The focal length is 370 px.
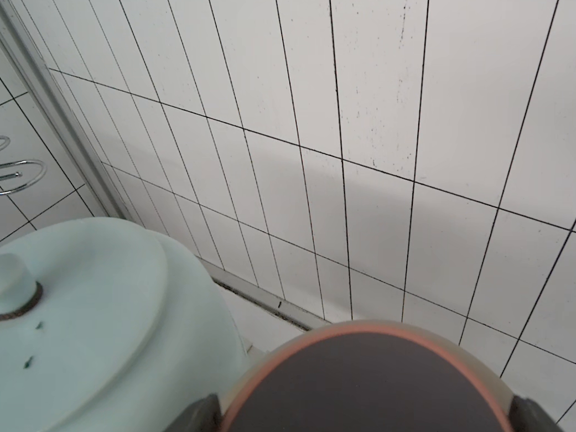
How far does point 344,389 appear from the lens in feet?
0.284

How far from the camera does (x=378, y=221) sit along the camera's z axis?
41.2 centimetres

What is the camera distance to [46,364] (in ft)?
0.497

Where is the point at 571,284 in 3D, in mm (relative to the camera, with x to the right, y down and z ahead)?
(248, 57, 283)

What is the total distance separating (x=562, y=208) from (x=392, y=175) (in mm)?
155

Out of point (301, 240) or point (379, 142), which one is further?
point (301, 240)

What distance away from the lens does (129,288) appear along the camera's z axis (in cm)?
16.9

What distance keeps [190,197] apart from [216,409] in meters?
0.553

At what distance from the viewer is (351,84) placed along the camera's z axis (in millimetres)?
322

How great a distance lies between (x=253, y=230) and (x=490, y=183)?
36.0cm

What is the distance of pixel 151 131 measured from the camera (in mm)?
573

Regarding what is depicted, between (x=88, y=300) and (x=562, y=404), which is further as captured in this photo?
(x=562, y=404)

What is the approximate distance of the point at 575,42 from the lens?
20.1 cm

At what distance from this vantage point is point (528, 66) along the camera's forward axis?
22.8 centimetres

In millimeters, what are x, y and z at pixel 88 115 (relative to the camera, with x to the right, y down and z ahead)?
(-303, -148, 662)

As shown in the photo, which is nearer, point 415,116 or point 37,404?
point 37,404

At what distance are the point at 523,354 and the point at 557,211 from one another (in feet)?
0.602

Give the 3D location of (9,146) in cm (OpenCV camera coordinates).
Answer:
(-41.8, -10.1, 67.6)

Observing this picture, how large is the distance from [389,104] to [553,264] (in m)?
0.196

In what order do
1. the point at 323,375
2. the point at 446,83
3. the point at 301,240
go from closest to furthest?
1. the point at 323,375
2. the point at 446,83
3. the point at 301,240

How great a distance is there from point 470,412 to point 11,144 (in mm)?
769

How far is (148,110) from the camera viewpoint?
546mm

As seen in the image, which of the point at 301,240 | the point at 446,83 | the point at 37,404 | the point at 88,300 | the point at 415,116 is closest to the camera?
the point at 37,404
